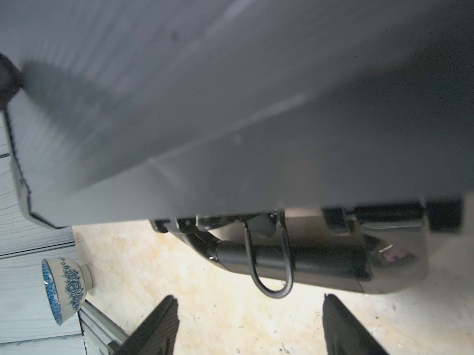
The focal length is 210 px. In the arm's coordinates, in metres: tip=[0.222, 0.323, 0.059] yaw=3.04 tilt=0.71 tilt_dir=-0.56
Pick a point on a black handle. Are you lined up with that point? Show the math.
Black handle: at (289, 261)
Spot straight below the gripper: (278, 272)
Error right in the picture ≈ 0.007 m
Error up in the picture ≈ 0.009 m
Picture right, in the arm's axes = (cos(yaw), sin(yaw)) = (cos(3.04), sin(3.04)) = (-0.995, 0.101)
Picture up, in the arm's axes = (-sin(yaw), cos(yaw)) = (-0.101, -0.995)
Move = error right × picture right + error up × picture up = 0.007 × (-0.995, 0.101) + 0.009 × (-0.101, -0.995) = (-0.008, -0.008) m
New position = tip + move = (0.222, 0.323) + (-0.008, -0.008) = (0.214, 0.315) m
Distance to move = √((-0.008)² + (-0.008)²) = 0.011 m
Lined up (within 0.02 m)? 0.011 < 0.02, so yes
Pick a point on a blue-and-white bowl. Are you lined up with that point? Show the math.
Blue-and-white bowl: at (66, 286)
Spot straight below the gripper: (278, 272)
Error right in the picture ≈ -0.399 m
Error up in the picture ≈ -0.171 m
Picture right, in the arm's axes = (cos(yaw), sin(yaw)) = (cos(3.04), sin(3.04)) = (-0.995, 0.101)
Picture up, in the arm's axes = (-sin(yaw), cos(yaw)) = (-0.101, -0.995)
Move = error right × picture right + error up × picture up = -0.399 × (-0.995, 0.101) + (-0.171) × (-0.101, -0.995) = (0.414, 0.130) m
New position = tip + move = (0.222, 0.323) + (0.414, 0.130) = (0.636, 0.453) m
Distance to move = √(0.414² + 0.130²) = 0.434 m
Lined up (within 0.02 m)? 0.434 ≥ 0.02, so no
